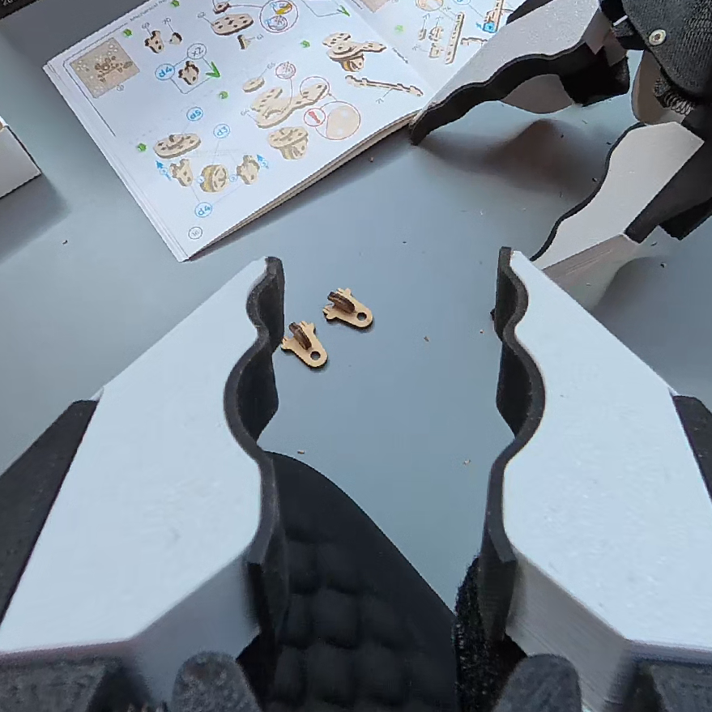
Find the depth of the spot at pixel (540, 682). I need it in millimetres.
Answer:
Estimated at 60 mm.
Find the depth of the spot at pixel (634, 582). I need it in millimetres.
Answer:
Estimated at 68 mm.
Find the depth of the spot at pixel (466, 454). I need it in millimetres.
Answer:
Estimated at 257 mm.
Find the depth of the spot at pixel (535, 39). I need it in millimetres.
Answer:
Estimated at 258 mm.
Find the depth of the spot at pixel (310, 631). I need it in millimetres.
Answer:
Estimated at 219 mm.
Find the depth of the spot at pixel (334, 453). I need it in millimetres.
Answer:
Estimated at 259 mm.
